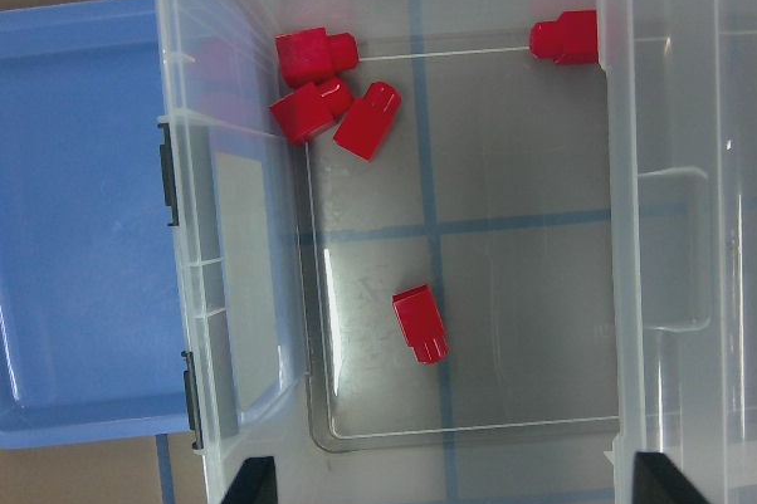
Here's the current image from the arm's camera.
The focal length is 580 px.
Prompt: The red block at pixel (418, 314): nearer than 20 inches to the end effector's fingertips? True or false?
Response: True.

